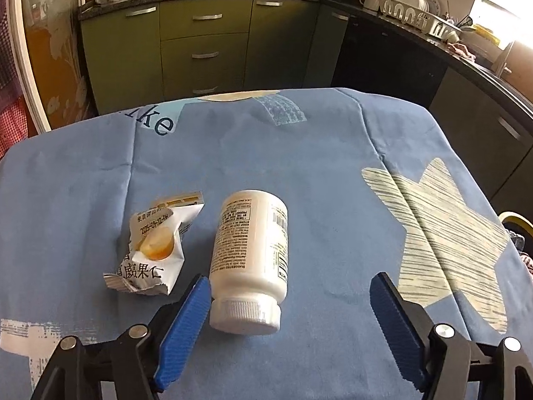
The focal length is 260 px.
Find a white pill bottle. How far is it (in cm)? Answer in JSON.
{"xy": [250, 259], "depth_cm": 13.4}
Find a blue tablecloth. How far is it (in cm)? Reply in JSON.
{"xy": [290, 171], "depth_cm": 24.1}
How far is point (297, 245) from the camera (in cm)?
19.8
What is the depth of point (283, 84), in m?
1.484
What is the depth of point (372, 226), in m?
0.221
